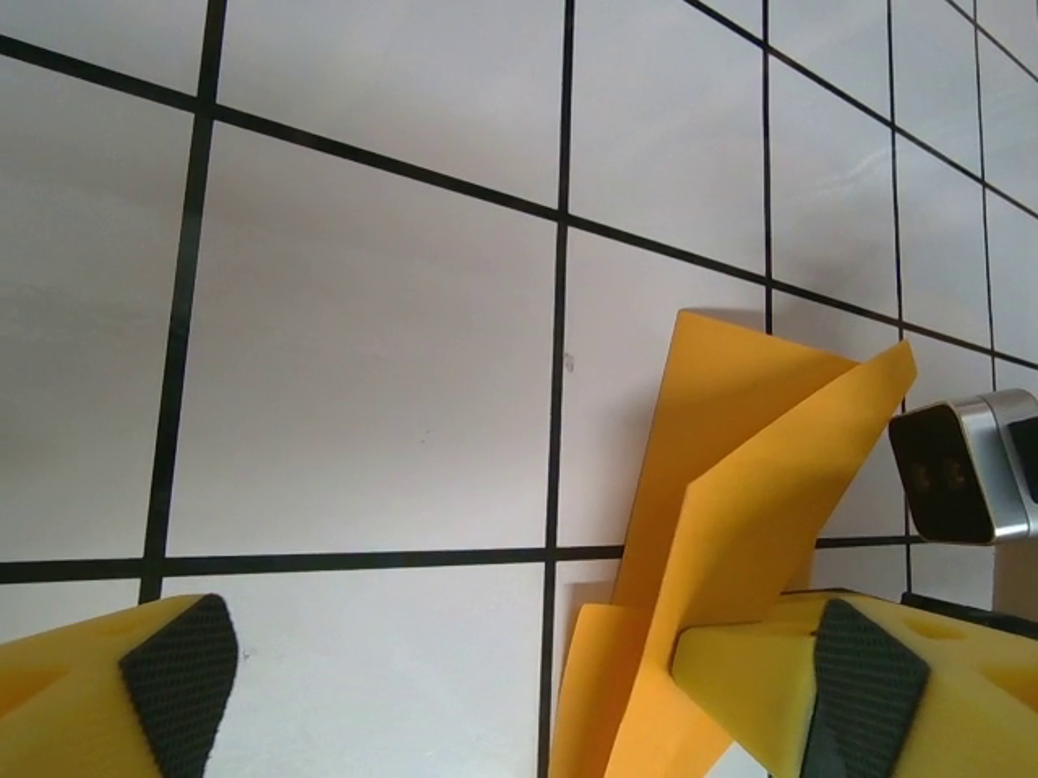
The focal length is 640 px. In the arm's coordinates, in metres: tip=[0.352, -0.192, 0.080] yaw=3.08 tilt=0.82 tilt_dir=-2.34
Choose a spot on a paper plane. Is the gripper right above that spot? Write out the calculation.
Paper plane: pixel (730, 488)
Spot straight below the gripper: (354, 569)
Gap right in the picture: about 0.099 m
Gap up in the picture: about 0.018 m
Picture right, in the arm's axes = (cos(yaw), sin(yaw)) = (cos(3.08), sin(3.08)) = (-0.998, 0.062)
Picture up, in the arm's axes = (-sin(yaw), cos(yaw)) = (-0.062, -0.998)
Move = gap right * picture right + gap up * picture up = 0.099 * (-0.998, 0.062) + 0.018 * (-0.062, -0.998) = (-0.100, -0.012) m
Goal = tip + move = (0.352, -0.192) + (-0.100, -0.012) = (0.252, -0.204) m
Length of the move = sqrt((-0.100)^2 + (-0.012)^2) = 0.101 m
Lined up (within 0.02 m)? 0.101 >= 0.02, so no
